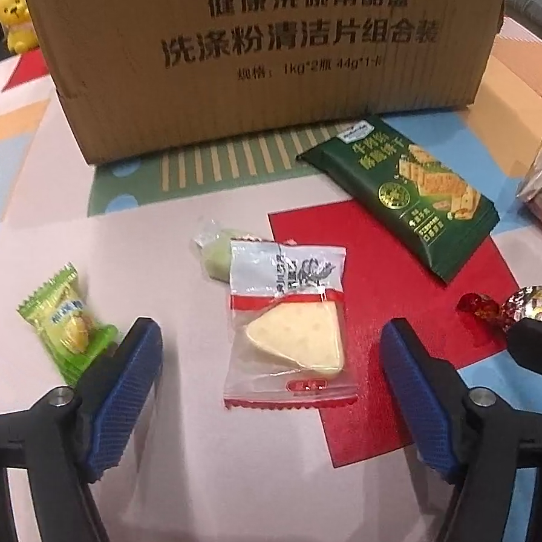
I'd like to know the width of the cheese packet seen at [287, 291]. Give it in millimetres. Roughly 38 mm.
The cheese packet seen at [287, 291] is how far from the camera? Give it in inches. 5.0 in or so.
